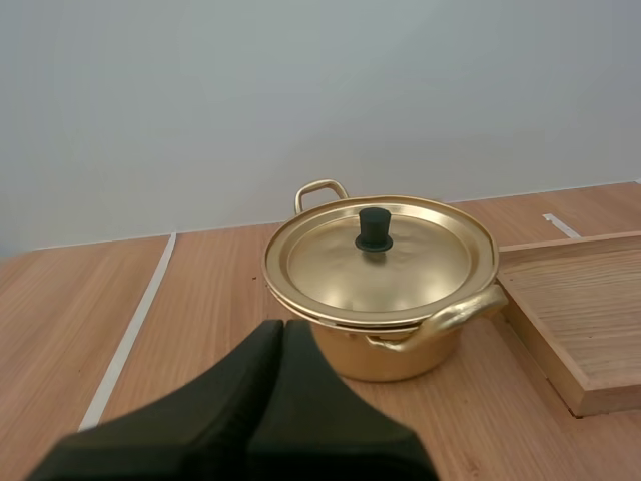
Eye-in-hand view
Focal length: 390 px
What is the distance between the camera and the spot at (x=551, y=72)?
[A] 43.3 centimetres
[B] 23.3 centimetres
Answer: [A] 43.3 centimetres
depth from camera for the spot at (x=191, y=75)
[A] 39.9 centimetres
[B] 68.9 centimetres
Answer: [A] 39.9 centimetres
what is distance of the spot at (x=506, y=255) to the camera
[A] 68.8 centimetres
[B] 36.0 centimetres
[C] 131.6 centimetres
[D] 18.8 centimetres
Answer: [B] 36.0 centimetres
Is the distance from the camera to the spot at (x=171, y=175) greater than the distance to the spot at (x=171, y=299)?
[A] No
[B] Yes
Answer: [B] Yes
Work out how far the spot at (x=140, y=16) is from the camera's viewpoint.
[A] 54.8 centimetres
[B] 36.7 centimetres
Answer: [B] 36.7 centimetres
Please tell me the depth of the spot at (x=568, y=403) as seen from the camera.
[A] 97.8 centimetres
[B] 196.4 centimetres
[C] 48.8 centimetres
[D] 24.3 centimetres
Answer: [D] 24.3 centimetres
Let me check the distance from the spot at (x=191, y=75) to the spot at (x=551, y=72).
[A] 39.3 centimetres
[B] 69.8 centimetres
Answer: [A] 39.3 centimetres
